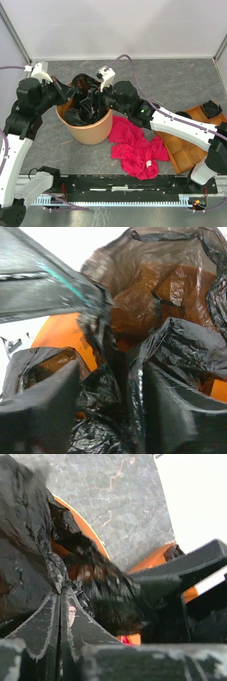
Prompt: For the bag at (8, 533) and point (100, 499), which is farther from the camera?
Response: point (100, 499)

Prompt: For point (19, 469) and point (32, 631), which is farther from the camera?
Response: point (19, 469)

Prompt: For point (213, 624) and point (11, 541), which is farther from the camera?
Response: point (213, 624)

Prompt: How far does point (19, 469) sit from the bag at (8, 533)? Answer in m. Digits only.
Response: 0.057

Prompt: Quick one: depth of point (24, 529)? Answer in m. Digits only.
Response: 0.167

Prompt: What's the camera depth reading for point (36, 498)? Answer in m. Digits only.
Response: 0.185

